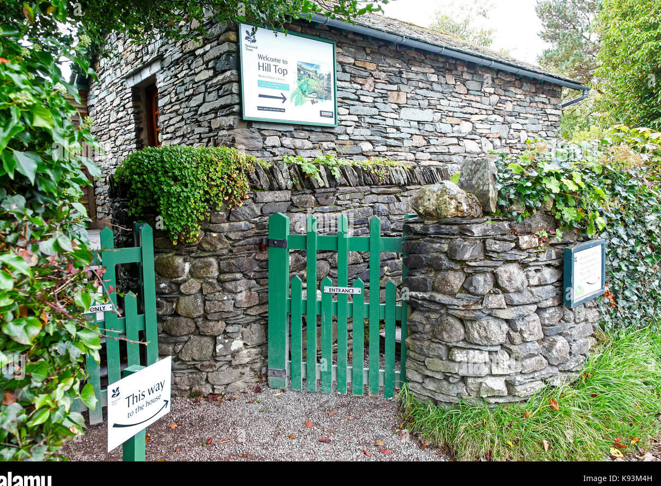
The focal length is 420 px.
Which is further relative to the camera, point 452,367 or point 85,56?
point 452,367

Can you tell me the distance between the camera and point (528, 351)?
2.89 metres

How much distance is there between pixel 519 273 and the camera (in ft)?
9.47

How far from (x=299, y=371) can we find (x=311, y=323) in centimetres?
44

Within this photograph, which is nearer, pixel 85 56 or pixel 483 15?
pixel 85 56

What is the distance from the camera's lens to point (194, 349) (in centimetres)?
339

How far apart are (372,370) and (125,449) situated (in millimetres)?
1936

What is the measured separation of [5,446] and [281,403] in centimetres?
228

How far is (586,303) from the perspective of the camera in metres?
3.35

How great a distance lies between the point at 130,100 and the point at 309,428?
6.58m

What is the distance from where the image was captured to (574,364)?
3127 millimetres

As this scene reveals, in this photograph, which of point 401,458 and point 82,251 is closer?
point 82,251

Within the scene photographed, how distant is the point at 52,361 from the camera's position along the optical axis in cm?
144

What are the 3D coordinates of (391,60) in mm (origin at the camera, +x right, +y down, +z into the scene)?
(929, -2795, 6450)

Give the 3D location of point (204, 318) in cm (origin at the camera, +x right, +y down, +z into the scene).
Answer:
(-104, 63, 340)

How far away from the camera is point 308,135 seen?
563 centimetres

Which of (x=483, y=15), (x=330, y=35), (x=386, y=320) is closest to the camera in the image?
(x=386, y=320)

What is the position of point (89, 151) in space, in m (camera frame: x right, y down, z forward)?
(-4.57, -1.74, 7.86)

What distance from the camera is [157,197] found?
10.5ft

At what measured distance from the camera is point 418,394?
3048mm

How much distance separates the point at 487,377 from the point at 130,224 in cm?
303

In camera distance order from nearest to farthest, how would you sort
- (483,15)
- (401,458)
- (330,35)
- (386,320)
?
(401,458)
(386,320)
(330,35)
(483,15)

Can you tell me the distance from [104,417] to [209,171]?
205 cm
